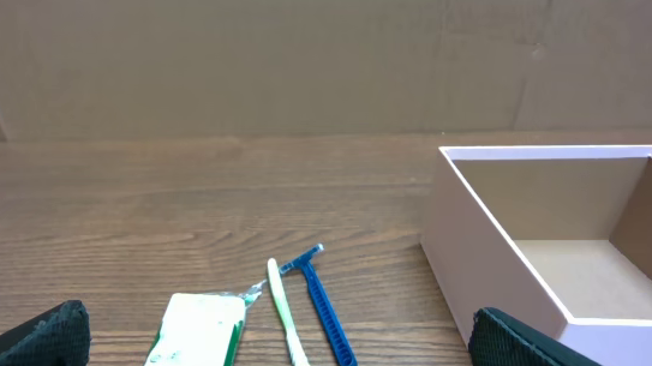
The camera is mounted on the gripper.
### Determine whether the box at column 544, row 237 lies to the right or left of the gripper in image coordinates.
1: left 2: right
2

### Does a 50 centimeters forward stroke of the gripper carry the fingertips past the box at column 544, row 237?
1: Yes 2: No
1

